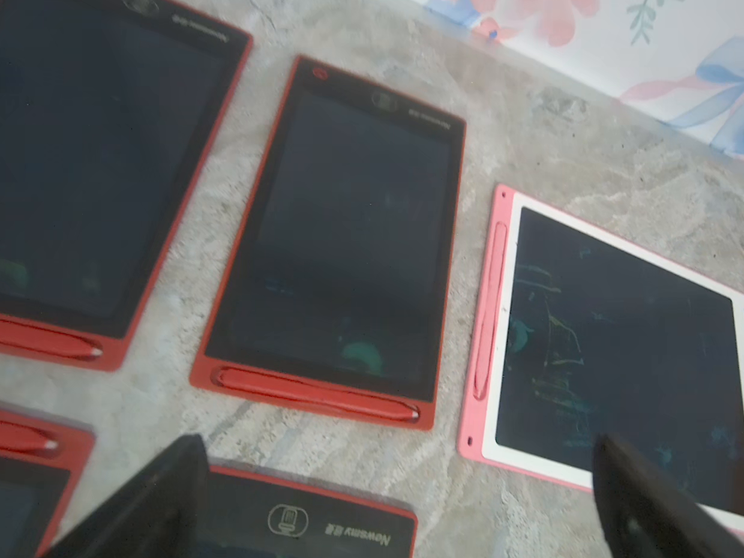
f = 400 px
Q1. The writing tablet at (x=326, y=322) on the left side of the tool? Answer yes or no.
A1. Yes.

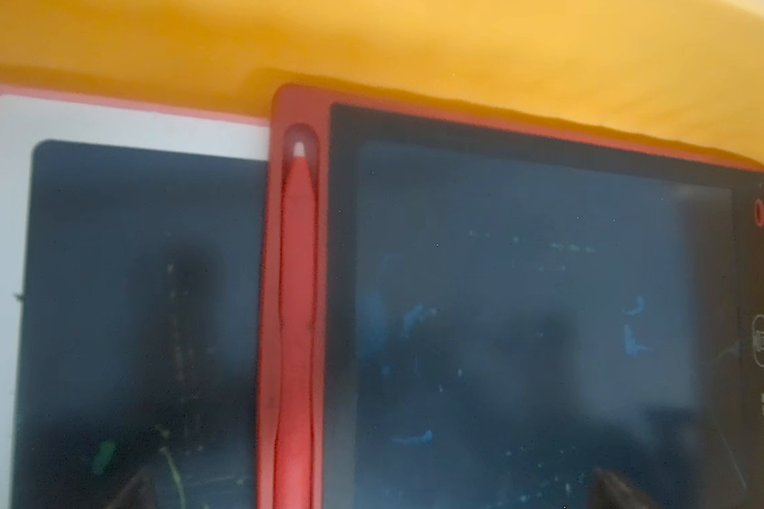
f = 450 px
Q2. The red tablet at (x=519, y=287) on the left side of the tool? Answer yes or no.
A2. No.

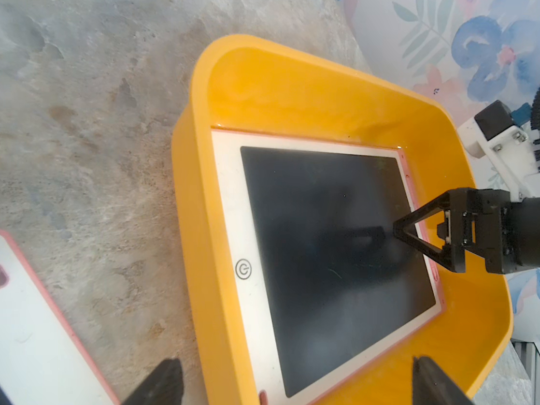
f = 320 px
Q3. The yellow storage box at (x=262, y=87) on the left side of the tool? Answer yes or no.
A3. Yes.

